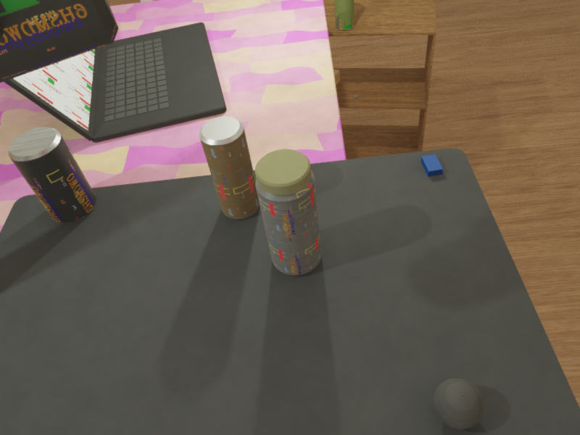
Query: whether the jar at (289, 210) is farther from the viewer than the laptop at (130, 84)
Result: No
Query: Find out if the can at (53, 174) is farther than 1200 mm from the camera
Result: No
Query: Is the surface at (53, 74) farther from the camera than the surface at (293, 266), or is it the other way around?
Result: surface at (53, 74)
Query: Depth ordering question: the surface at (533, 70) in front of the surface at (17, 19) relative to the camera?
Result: No
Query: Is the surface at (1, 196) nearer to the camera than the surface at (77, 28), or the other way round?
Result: surface at (77, 28)
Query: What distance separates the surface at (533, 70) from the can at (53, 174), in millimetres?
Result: 2382
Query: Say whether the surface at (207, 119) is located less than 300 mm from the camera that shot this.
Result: No
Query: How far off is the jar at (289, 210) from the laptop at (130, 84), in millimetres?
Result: 554
